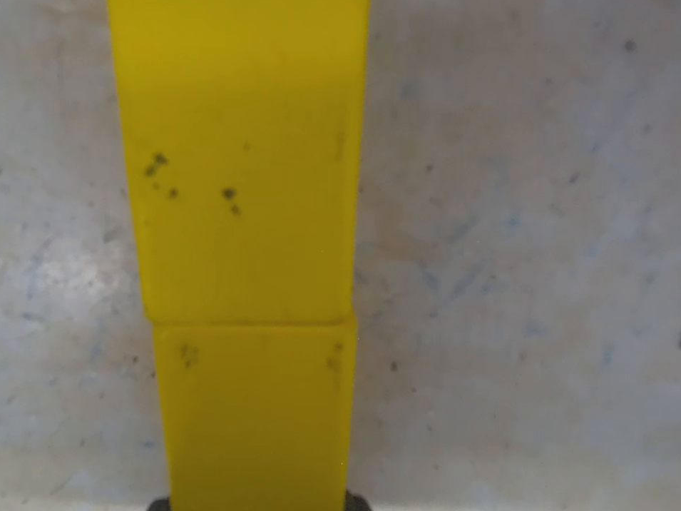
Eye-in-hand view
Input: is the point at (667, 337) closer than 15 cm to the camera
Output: Yep
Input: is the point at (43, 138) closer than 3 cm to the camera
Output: Nope
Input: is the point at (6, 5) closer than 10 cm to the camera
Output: Yep
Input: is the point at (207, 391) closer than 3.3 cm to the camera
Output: Nope
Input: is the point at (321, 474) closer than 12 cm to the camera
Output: Yep
